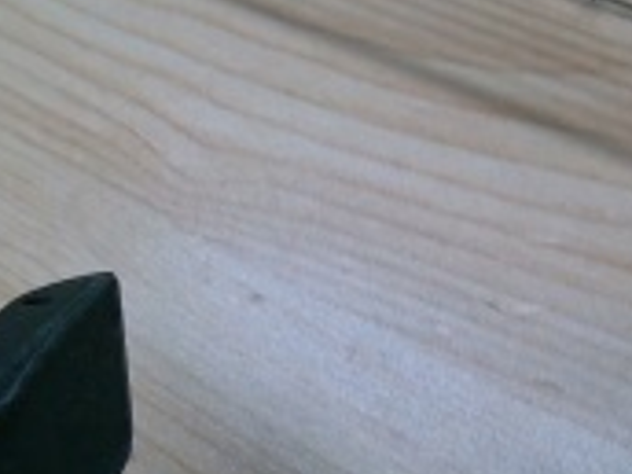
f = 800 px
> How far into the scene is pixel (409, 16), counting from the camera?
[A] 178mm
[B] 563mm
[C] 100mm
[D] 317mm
A
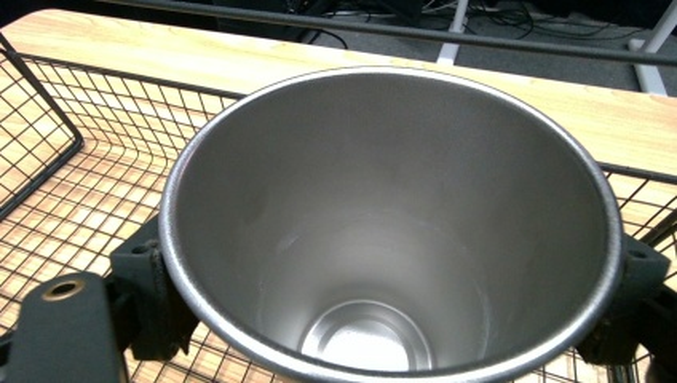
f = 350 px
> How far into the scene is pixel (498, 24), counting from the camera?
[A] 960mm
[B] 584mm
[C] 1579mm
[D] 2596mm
C
